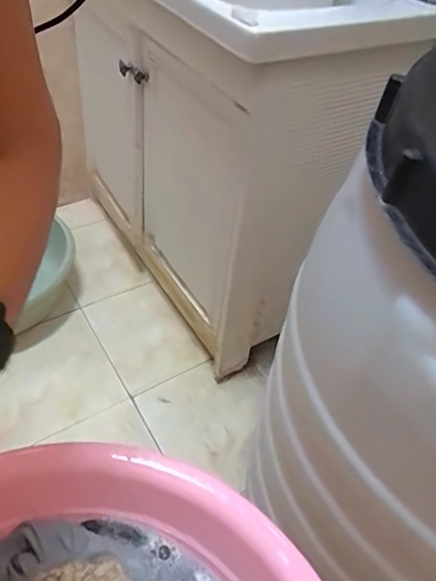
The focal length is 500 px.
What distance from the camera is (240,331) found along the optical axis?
1.093 meters

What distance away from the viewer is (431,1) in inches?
27.60

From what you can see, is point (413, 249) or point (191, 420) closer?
point (413, 249)

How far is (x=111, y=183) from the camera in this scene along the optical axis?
1246 mm

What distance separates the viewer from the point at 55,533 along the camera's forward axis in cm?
45.3

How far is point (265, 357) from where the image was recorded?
47.74 inches

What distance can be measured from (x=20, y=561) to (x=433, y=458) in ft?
1.146

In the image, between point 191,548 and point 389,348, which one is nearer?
point 389,348

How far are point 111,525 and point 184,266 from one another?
2.281ft

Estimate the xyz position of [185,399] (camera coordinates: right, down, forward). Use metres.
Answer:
(-0.073, 0.245, 1.156)

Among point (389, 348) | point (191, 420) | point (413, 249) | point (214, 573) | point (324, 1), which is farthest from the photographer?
point (191, 420)

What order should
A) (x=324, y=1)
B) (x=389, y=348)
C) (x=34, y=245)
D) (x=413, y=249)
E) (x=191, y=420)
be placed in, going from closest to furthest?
(x=34, y=245) < (x=413, y=249) < (x=389, y=348) < (x=324, y=1) < (x=191, y=420)

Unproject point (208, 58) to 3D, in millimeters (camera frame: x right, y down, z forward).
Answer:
(-14, -354, 731)

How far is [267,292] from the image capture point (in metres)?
0.999

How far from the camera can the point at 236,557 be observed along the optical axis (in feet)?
1.438

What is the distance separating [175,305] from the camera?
4.238ft

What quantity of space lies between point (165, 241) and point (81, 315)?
30.4cm

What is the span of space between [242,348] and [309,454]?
1.860 ft

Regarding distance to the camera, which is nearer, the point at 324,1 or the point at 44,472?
the point at 44,472

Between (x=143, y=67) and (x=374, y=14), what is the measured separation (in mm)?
415

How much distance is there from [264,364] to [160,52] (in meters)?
0.734

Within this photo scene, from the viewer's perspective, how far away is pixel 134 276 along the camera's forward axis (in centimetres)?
135.8

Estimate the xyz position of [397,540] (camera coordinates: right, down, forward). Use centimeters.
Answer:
(16.8, 23.2, 48.9)
